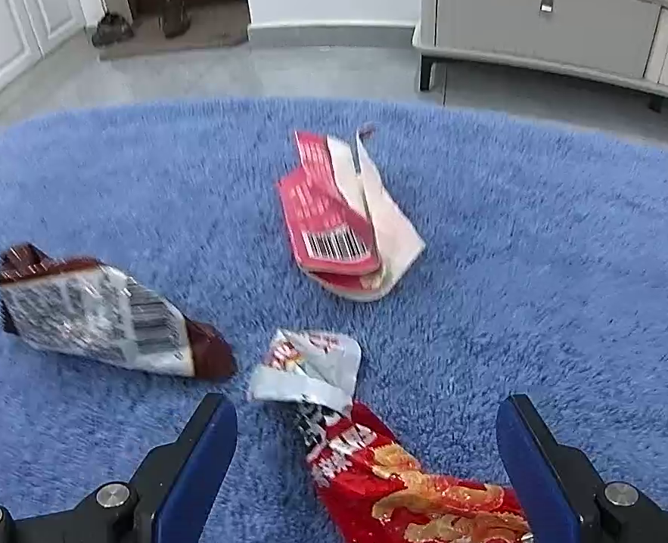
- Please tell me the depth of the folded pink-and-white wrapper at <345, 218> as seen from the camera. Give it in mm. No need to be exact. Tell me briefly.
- Roughly 162mm.
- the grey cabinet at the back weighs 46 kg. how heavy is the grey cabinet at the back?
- the grey cabinet weighs 46 kg.
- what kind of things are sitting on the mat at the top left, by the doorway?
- shoes
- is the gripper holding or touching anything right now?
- it isn't clearly gripping anything, but a red wrapper lies between its open fingers.
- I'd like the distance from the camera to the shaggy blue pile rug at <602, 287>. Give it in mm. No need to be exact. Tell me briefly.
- Close to 153mm.
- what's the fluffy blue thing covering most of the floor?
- a shaggy rug
